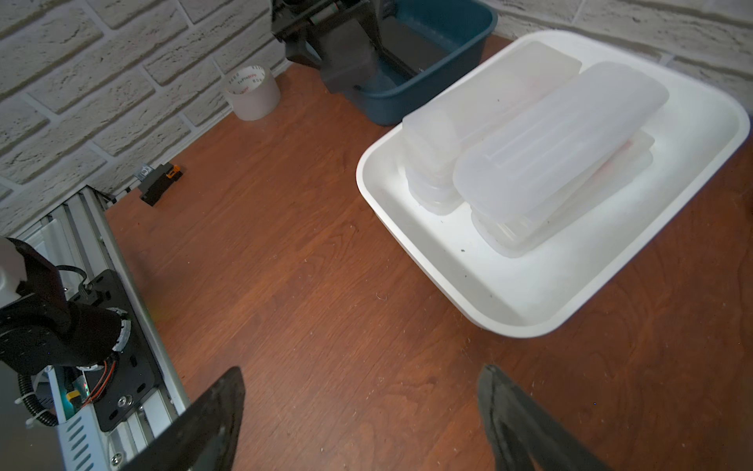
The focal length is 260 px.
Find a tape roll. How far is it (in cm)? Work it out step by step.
Location: (252, 93)
Edges: (230, 106), (273, 77)
Apparent size = √((273 − 230)² + (106 − 77)²) = 52 px
Real size ≈ 9.2 cm
Depth = focal length × real size / apparent size = 260 × 9.2 / 52 = 46.0 cm
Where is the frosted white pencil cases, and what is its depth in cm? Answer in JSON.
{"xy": [558, 134], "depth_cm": 25.9}
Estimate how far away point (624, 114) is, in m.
0.26
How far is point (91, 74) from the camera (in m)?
0.41
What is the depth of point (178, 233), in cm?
40.3
